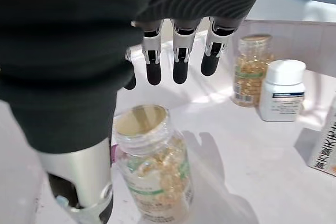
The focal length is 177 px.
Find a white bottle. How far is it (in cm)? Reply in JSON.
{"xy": [283, 91], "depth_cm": 20.7}
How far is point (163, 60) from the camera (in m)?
0.249
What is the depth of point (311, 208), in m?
0.143
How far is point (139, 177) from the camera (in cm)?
12.0
